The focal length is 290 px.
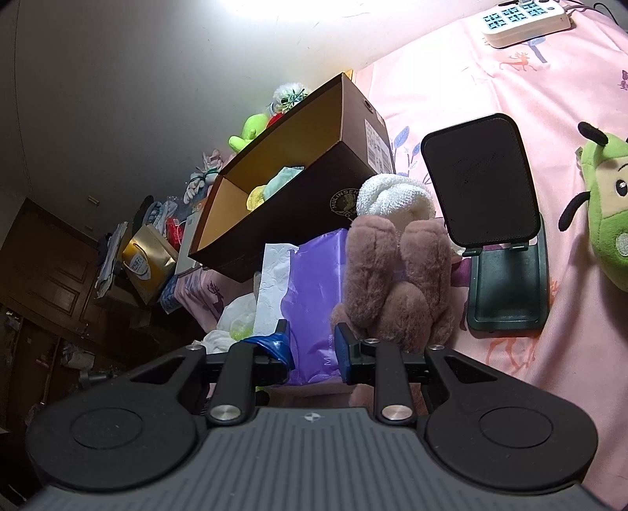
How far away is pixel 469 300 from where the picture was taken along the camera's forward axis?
220 mm

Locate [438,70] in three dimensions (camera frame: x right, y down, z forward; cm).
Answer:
(21.8, -32.2, 40.2)

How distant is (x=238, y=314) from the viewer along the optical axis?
353 mm

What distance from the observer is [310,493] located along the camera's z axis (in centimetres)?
3.5

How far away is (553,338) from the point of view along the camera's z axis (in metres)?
0.14

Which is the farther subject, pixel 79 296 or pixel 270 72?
pixel 79 296

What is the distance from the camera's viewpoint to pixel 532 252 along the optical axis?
19.3 cm

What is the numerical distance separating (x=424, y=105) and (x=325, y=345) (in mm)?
378

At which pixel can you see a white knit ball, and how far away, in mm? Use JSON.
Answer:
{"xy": [393, 197], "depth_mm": 235}

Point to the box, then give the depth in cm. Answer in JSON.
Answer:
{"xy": [298, 204], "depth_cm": 33.1}

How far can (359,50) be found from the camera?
57.0 cm

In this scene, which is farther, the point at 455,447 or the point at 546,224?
the point at 546,224

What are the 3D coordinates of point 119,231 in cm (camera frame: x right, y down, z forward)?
(-93.6, -11.4, 118.8)

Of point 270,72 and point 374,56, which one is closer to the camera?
point 374,56

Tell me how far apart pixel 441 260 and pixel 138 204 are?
5.376 feet

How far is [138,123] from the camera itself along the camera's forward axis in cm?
88.1

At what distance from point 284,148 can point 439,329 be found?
425mm

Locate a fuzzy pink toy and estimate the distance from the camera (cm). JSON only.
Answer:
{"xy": [397, 283], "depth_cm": 20.2}

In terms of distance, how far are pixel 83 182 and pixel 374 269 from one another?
6.004ft

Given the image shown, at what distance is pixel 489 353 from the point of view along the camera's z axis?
19.2 centimetres

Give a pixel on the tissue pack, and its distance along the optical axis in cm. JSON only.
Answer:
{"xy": [314, 275], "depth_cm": 28.0}
